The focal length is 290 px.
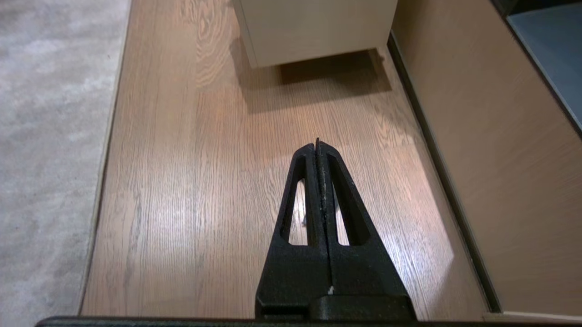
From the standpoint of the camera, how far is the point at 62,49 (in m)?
1.054

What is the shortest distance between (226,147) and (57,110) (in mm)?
589

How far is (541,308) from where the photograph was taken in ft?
1.531

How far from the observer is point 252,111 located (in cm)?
86.3

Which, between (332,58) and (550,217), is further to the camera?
(332,58)

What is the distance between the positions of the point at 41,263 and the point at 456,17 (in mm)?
1088

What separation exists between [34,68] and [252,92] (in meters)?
0.799

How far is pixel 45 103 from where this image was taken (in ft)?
3.117

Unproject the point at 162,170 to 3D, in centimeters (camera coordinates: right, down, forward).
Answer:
(-34.7, 2.7, 80.6)

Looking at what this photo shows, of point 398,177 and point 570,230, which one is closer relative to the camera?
point 570,230

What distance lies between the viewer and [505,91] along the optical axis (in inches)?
18.46

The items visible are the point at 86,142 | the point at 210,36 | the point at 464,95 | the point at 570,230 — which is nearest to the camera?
the point at 570,230

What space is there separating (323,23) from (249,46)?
0.188 m

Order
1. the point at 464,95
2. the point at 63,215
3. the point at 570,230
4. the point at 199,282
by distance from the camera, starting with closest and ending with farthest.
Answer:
the point at 570,230 → the point at 464,95 → the point at 199,282 → the point at 63,215

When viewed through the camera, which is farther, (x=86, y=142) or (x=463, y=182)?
(x=86, y=142)

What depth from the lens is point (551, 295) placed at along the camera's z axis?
1.430ft

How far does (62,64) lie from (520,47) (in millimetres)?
1293

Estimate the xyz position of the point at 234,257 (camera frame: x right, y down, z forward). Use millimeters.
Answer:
(-126, 226, 686)

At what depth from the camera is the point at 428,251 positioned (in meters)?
0.647

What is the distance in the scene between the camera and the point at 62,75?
0.998 m

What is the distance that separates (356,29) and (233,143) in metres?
0.437

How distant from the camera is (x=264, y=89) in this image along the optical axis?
897mm

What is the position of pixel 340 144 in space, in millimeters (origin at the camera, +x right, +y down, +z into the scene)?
(140, -46, 785)
